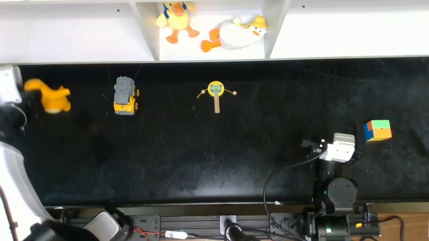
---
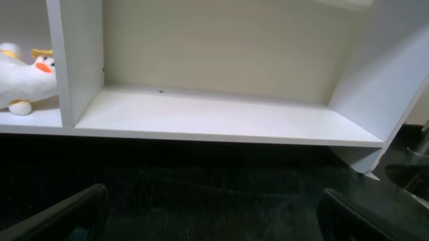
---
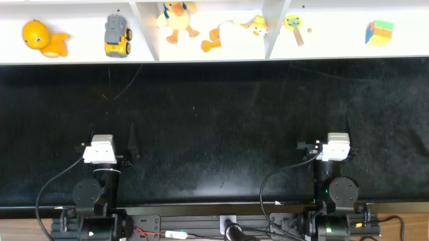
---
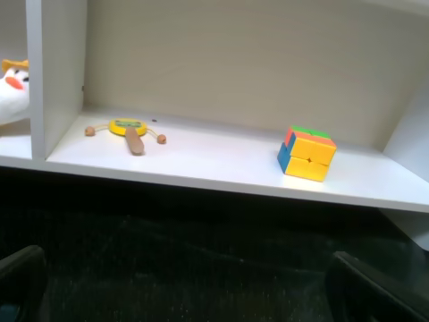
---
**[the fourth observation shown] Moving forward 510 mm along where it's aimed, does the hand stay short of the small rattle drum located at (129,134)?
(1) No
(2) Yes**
1

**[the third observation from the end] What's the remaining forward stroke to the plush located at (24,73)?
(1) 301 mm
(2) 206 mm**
2

